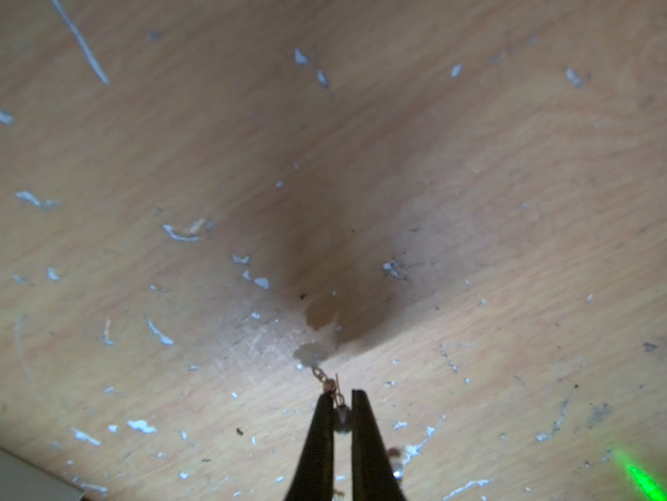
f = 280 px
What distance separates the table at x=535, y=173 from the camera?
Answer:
0.091 metres
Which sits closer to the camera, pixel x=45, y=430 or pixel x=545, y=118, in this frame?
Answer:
pixel x=545, y=118
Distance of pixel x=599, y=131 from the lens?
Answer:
0.087 metres
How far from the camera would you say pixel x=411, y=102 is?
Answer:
0.082 metres
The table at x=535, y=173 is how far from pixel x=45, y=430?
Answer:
0.207 metres
